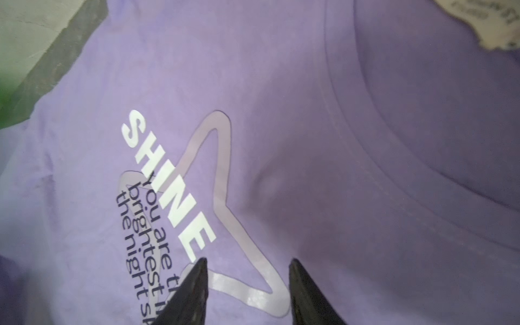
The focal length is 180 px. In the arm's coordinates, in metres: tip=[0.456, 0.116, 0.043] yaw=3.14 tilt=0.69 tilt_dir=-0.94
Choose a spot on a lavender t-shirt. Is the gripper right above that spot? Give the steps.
Lavender t-shirt: pixel (252, 134)
Going straight down, the gripper lands at: (266, 246)
Offset right in the picture ≈ -0.009 m
Offset up in the picture ≈ 0.071 m
Picture right, in the arm's axes = (cos(yaw), sin(yaw)) = (cos(3.14), sin(3.14)) = (-1.000, 0.002)
Picture up, in the arm's axes = (-sin(yaw), cos(yaw)) = (-0.002, -1.000)
Move = offset right × picture right + offset up × picture up = -0.009 × (-1.000, 0.002) + 0.071 × (-0.002, -1.000) = (0.009, -0.071) m
New position = tip + move = (0.456, 0.116) + (0.009, -0.071) = (0.465, 0.045) m
Length of the move = √(0.009² + (-0.071)²) = 0.072 m
Lined up (within 0.02 m)? 0.072 ≥ 0.02, so no
